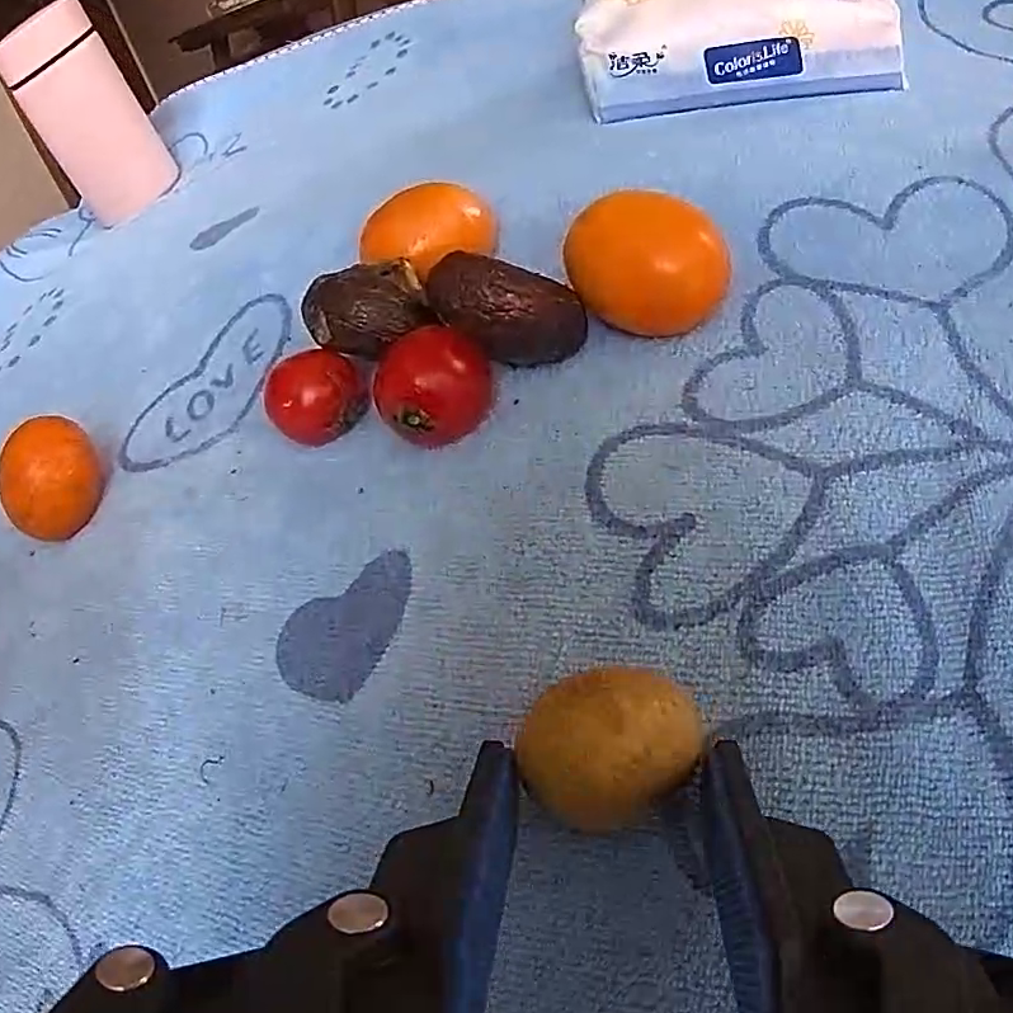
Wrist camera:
How far away from the viewer does the orange at pixel (x=649, y=264) sit?
A. 357mm
B. 174mm
C. 732mm
D. 1501mm

B

the depth at the small yellow-brown fruit at pixel (x=607, y=739)?
A. 25mm
B. 54mm
C. 114mm

C

How wide should I open the fingers to get around the small yellow-brown fruit at pixel (x=607, y=739)?

28mm

